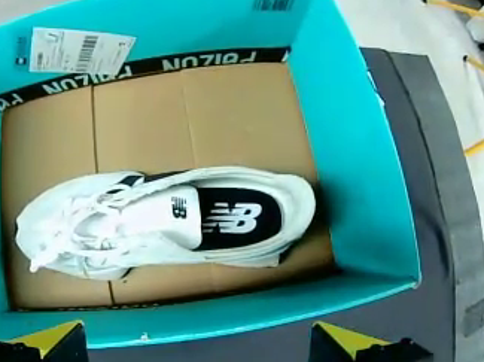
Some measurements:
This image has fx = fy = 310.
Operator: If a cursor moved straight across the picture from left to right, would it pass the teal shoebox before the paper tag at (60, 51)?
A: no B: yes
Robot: A: no
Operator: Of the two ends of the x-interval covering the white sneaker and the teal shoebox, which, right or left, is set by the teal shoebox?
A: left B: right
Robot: B: right
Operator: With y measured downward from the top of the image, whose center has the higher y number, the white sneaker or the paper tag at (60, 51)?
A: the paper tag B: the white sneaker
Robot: B: the white sneaker
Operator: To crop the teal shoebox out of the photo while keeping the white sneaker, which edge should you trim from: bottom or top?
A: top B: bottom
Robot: A: top
